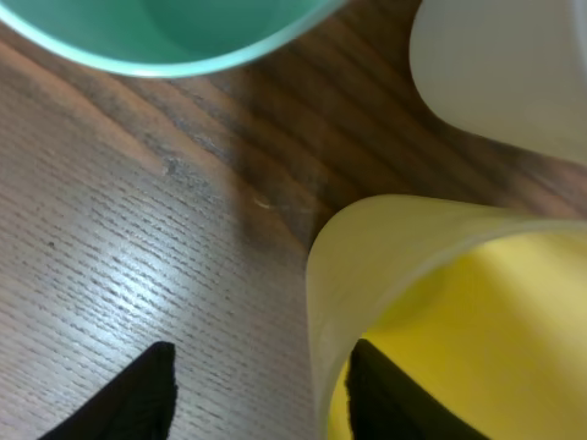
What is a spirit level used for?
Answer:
Checking if a surface is level
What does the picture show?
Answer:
A close view of yellow, green and whitish plastic cups or bowls on a dark wood-grain surface, with two dark gripper tips at the bottom edge.
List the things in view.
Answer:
Yellow, green and whitish cup-like containers, wooden surface, dark gripper tips
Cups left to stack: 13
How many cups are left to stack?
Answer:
There are 13 cups left to stack.
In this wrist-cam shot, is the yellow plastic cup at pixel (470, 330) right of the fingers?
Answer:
Yes.
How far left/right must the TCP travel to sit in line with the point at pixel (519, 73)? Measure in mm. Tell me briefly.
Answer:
Just about 51 mm right.
